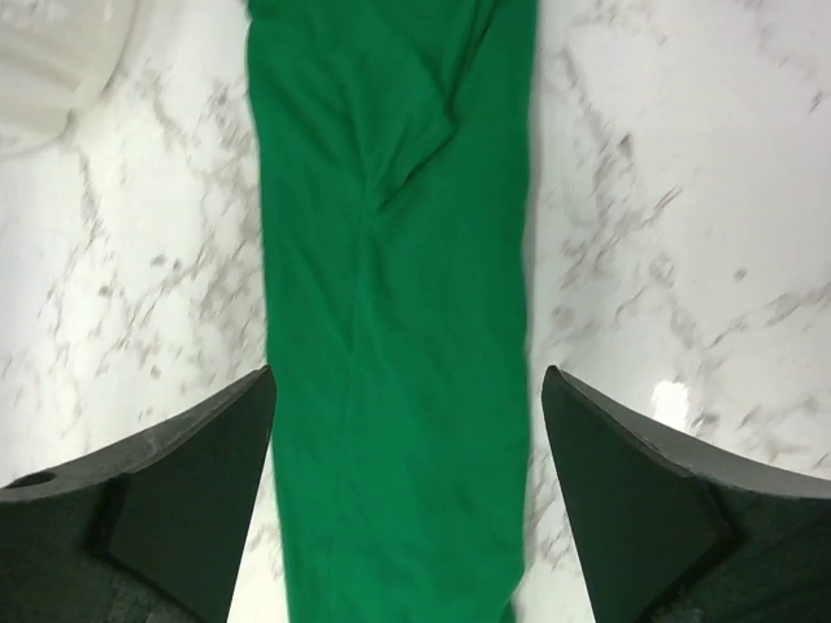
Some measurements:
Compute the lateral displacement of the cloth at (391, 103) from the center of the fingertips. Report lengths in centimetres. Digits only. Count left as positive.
1.1
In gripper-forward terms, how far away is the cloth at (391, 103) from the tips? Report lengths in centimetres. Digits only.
24.1
